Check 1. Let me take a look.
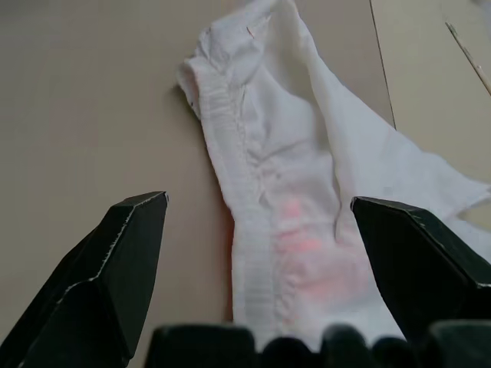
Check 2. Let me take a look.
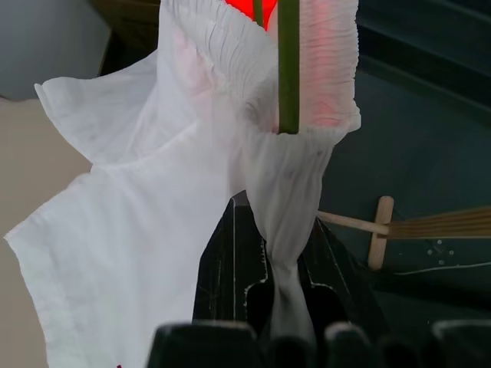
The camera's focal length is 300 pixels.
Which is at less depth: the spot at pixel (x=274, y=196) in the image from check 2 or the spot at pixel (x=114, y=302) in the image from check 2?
The spot at pixel (x=274, y=196) in the image from check 2.

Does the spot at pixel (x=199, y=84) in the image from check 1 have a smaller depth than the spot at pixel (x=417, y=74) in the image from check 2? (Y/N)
Y.

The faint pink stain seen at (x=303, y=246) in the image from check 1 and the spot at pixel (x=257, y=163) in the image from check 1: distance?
2.6 inches.

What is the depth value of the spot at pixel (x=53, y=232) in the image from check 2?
10.9 inches.

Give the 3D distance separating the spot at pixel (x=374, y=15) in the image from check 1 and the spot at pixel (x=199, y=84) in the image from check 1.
13.6 inches.

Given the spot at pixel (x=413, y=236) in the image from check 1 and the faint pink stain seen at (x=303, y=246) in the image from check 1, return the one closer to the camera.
The spot at pixel (x=413, y=236) in the image from check 1.

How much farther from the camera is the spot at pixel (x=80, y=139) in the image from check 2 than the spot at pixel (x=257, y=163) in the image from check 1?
2.9 inches.

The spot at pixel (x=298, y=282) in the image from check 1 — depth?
7.6 inches.

